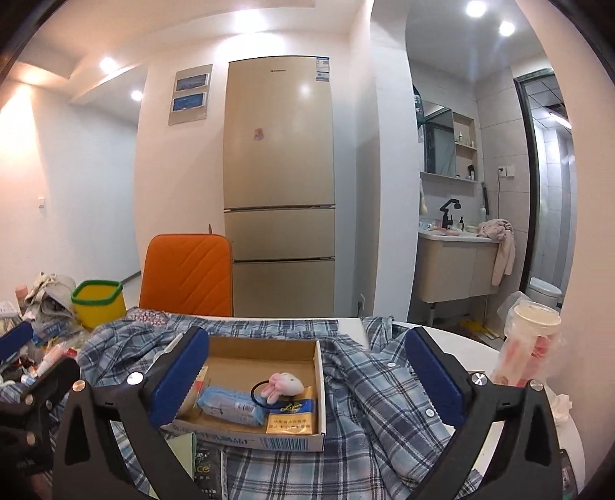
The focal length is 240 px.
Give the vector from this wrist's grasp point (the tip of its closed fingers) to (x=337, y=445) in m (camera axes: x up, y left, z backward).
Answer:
(-0.168, -0.032, -0.070)

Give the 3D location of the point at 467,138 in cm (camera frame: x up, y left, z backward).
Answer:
(102.2, -135.5, -145.2)

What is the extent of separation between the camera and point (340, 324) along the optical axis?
500mm

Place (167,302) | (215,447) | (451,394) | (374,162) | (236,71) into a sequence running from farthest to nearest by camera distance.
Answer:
(374,162) → (236,71) → (167,302) → (215,447) → (451,394)

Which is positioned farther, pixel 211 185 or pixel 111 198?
pixel 111 198

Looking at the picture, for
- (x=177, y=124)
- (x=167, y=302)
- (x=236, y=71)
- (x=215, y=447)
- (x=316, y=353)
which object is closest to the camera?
(x=215, y=447)

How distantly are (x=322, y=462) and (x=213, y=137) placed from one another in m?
1.741

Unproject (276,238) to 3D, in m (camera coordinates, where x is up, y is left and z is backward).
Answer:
(0.096, 0.139, -1.081)

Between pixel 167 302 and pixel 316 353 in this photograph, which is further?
pixel 167 302

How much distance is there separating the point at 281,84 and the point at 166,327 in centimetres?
111.5

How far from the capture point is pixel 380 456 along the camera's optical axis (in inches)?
6.81

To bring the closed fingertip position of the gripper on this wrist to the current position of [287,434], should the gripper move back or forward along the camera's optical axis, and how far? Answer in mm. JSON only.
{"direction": "forward", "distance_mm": 71}

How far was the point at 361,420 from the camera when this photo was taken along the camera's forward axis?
234mm

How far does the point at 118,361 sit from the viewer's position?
0.911 ft

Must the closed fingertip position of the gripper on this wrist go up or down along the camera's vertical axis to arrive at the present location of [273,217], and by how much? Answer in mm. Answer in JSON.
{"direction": "up", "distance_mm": 228}

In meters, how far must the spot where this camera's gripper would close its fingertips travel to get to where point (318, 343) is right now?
0.241

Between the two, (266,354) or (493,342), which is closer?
(266,354)

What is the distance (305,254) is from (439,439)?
97.1cm

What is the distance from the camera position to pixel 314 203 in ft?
3.476

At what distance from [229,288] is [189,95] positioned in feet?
5.333

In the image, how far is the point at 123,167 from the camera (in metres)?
2.374

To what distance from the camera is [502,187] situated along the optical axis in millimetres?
1360

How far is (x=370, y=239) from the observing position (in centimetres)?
133.5

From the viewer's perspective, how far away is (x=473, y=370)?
11.58 inches

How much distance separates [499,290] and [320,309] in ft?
4.992

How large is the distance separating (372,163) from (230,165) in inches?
30.19

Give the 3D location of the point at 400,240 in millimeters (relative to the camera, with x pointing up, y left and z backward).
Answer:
(103, -504, -1203)
